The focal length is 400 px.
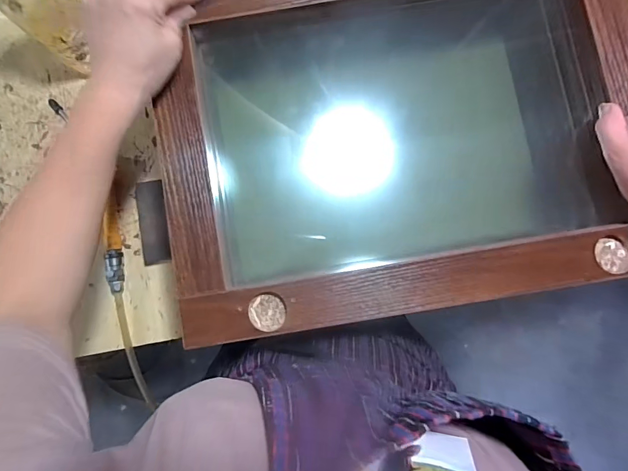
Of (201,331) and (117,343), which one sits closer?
(201,331)

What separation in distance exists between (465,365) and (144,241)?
4.296ft

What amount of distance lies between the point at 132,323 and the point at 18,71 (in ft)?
1.231

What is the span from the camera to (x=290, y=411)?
0.263 m

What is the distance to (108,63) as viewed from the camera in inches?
11.92

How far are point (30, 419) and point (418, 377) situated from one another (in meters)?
0.332

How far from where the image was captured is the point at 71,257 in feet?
1.007

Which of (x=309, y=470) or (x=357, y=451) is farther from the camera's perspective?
(x=357, y=451)

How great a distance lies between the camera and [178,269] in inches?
14.24

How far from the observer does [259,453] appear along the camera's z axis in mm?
236

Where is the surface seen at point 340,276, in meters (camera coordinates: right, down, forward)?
(0.022, 0.036, 0.373)

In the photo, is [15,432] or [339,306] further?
[339,306]

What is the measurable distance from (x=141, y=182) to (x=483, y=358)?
4.478 feet

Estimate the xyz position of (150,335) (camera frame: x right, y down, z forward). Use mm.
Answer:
(-210, 126, 506)

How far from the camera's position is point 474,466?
0.256 m

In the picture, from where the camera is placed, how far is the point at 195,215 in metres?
0.361

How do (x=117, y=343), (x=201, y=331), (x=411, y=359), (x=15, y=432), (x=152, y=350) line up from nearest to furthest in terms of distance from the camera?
1. (x=15, y=432)
2. (x=201, y=331)
3. (x=411, y=359)
4. (x=117, y=343)
5. (x=152, y=350)

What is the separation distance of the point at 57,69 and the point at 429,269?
54.2 centimetres

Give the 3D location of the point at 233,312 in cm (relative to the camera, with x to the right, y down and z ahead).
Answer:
(-7.4, 6.9, 36.2)

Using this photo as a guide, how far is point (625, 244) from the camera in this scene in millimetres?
389

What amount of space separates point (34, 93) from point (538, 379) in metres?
1.643

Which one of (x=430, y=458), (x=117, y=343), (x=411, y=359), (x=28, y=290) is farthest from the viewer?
(x=117, y=343)

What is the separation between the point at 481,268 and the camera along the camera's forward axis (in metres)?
0.375
